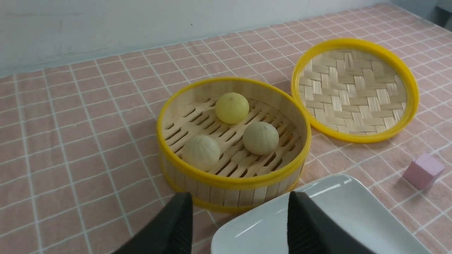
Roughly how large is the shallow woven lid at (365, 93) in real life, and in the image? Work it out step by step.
Real size ≈ 21.9 cm
Opposite edges: (293, 73), (415, 107)
Size in the image = √((415 − 293)² + (107 − 73)²) = 127 px
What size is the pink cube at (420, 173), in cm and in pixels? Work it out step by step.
Real size ≈ 5.0 cm
Opposite edges: (413, 184), (433, 158)
Size in the image = √((433 − 413)² + (184 − 158)²) = 33 px
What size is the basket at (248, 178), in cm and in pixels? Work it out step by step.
Real size ≈ 20.4 cm
Opposite edges: (158, 145), (309, 145)
Size in the image = 309 − 158 = 151 px
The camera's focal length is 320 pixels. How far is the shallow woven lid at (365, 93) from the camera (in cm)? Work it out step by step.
Distance from the camera = focal length × real size / size in the image = 320 × 21.9 / 127 = 55.2 cm
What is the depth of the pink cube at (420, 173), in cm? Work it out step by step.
Distance from the camera = focal length × real size / size in the image = 320 × 5.0 / 33 = 48.5 cm
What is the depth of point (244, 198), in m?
0.392
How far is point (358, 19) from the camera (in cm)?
95.1
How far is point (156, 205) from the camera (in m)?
0.419
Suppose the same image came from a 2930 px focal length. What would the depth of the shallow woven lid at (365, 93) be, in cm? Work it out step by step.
Distance from the camera = focal length × real size / size in the image = 2930 × 21.9 / 127 = 505.3 cm
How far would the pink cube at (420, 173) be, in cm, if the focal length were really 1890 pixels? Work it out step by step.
Distance from the camera = focal length × real size / size in the image = 1890 × 5.0 / 33 = 286.4 cm
